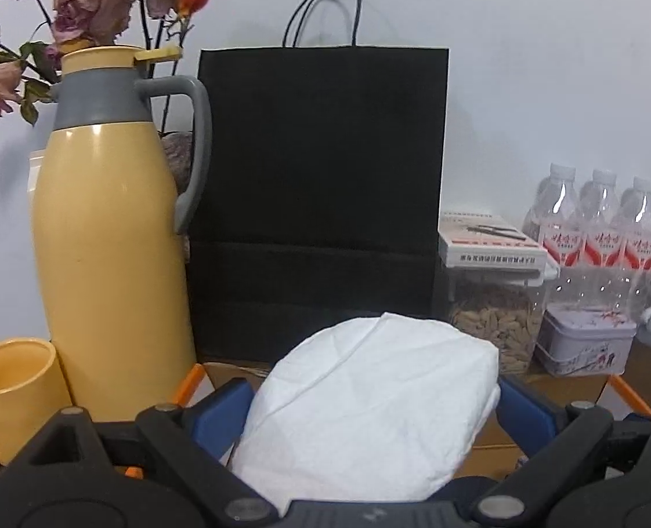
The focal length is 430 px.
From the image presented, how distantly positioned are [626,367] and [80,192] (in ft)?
1.92

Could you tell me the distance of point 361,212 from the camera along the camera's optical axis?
0.41m

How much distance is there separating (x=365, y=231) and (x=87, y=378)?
11.24 inches

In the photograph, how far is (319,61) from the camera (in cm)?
38.2

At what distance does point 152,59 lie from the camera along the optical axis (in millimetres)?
299

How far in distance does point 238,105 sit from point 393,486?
15.19 inches

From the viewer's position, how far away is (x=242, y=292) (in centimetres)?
44.7

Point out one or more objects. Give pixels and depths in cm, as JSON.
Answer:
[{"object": "wall", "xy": [554, 35], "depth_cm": 43.0}, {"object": "black bag", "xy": [322, 192], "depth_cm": 41.2}, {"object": "white packet", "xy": [375, 412], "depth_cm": 12.1}]

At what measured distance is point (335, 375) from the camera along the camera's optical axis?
0.14m

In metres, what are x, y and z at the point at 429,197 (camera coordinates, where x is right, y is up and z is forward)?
(0.096, 0.062, 0.392)

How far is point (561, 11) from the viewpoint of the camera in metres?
0.42

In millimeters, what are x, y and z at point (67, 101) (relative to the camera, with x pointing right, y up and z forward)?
(-208, 128, 283)

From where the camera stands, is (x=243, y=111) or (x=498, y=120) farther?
(x=498, y=120)

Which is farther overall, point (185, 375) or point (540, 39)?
point (540, 39)

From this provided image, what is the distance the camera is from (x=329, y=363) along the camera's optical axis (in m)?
0.14

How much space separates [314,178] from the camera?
16.16 inches

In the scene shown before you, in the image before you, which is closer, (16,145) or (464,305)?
(464,305)

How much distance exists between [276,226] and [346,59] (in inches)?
6.90
